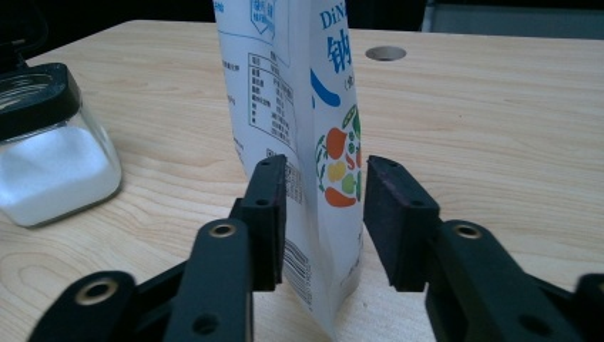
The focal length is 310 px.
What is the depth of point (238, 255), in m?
0.06
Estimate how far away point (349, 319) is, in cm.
14.5
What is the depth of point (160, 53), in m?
0.46
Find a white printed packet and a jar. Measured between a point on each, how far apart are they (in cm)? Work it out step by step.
White printed packet: at (284, 36), depth ≈ 8.2 cm
Jar: at (59, 161), depth ≈ 19.7 cm
Difference in the image plane ≈ 15.4 cm
Depth difference = 19.7 − 8.2 = 11.5 cm
Distance = √(difference in the image plane² + depth difference²) = √(15.4² + 11.5²) = 19.2 cm
